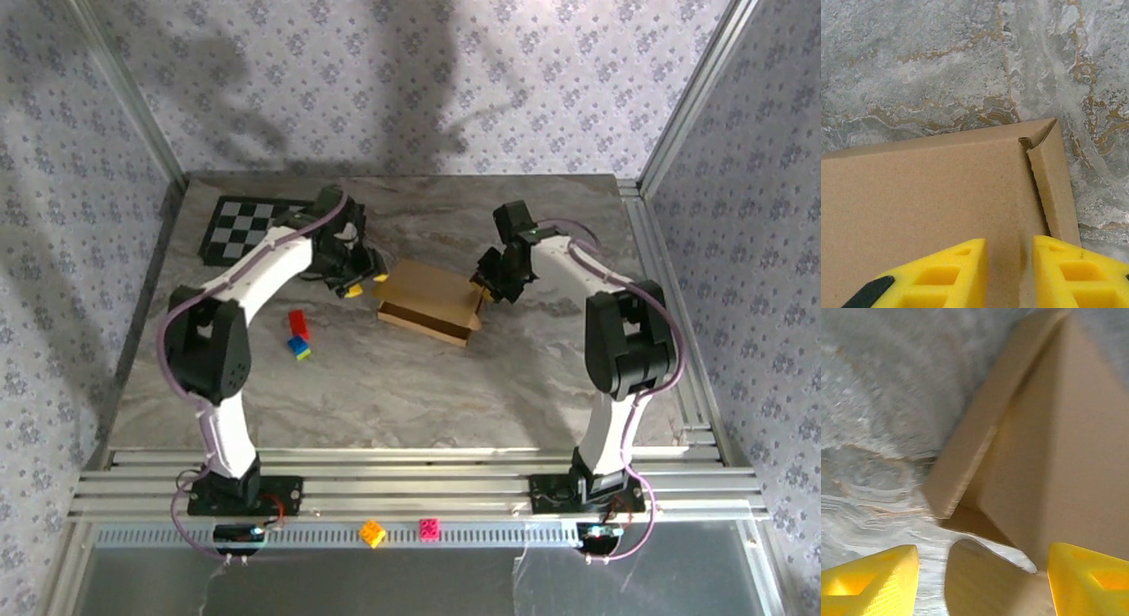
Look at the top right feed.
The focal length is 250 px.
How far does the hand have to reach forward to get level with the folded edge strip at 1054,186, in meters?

0.024 m

